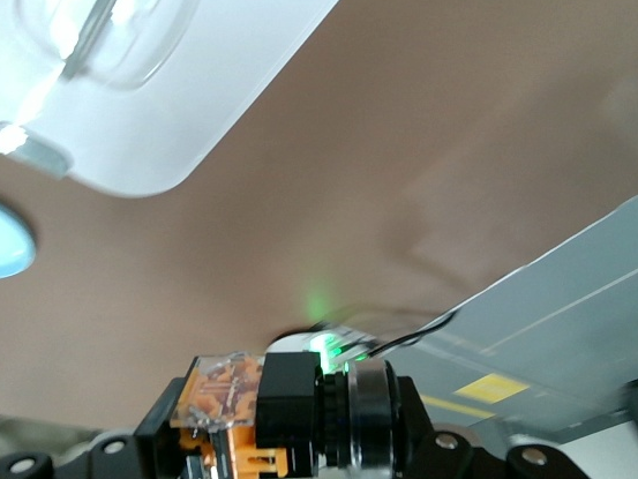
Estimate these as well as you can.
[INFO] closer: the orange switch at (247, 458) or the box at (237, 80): The orange switch
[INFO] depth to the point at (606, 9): 47.2 cm
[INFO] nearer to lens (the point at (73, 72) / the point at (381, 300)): The point at (73, 72)
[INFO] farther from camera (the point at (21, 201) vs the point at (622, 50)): The point at (21, 201)
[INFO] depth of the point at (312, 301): 83.8 cm
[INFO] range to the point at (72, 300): 78.5 cm
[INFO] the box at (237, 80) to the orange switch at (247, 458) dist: 30.0 cm
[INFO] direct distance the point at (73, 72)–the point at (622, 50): 57.5 cm
